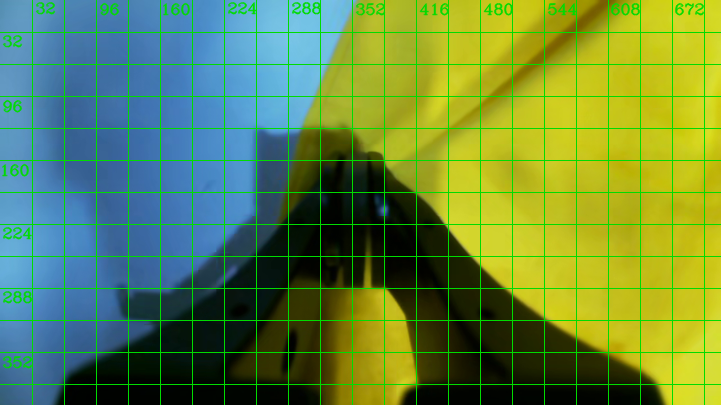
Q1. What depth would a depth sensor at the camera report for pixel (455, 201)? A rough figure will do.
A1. 13 centimeters

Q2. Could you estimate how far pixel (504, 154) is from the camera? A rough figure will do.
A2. 12 centimeters

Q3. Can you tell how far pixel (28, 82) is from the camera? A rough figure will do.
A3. 11 centimeters

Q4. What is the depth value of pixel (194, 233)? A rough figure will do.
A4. 12 centimeters

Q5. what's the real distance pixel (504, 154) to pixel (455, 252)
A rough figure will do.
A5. 7 centimeters

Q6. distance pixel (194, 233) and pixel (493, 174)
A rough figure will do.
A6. 12 centimeters

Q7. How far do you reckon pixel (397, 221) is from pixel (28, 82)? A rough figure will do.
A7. 15 centimeters

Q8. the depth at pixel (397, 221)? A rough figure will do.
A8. 9 centimeters

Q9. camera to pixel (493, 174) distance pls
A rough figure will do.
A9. 12 centimeters

